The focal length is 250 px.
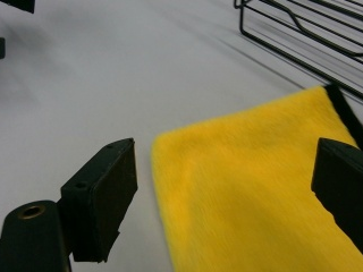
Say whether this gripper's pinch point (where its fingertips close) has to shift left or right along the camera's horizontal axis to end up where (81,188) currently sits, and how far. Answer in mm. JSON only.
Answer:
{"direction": "left", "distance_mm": 44}

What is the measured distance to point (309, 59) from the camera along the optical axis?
0.237m

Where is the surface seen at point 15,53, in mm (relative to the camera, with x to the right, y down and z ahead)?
(-189, -94, 298)

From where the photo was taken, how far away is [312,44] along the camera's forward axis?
9.76 inches

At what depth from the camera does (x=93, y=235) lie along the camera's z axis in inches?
2.67

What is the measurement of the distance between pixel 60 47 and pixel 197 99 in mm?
181

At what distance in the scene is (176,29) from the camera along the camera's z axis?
0.944 feet

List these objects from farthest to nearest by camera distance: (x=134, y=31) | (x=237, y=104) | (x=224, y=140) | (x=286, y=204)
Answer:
1. (x=134, y=31)
2. (x=237, y=104)
3. (x=224, y=140)
4. (x=286, y=204)

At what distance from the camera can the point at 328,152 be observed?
0.084 m

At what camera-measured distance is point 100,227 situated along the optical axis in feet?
0.227

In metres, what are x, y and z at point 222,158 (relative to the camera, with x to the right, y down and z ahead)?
(0.032, 0.017, 0.186)

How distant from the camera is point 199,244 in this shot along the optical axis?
0.158 meters

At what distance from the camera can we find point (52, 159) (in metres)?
0.212

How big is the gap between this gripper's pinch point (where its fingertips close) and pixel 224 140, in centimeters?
8.4

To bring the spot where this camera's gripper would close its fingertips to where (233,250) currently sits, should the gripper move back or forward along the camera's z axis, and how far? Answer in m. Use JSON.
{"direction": "forward", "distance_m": 0.041}

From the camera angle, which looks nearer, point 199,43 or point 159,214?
point 159,214

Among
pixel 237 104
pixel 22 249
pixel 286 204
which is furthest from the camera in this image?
pixel 237 104

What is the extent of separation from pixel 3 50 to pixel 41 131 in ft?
0.253

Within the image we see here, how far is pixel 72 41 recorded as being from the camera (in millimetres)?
299

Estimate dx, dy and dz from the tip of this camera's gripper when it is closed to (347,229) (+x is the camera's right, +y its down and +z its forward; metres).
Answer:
(0.035, 0.024, -0.037)

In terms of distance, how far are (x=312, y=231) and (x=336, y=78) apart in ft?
0.484

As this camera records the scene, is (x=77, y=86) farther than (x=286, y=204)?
Yes

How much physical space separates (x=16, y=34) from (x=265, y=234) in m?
0.359

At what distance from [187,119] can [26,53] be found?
21.4 cm

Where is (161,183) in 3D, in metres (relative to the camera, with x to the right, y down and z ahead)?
(-0.014, 0.035, 0.184)

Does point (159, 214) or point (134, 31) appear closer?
point (159, 214)

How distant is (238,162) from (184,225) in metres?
0.060
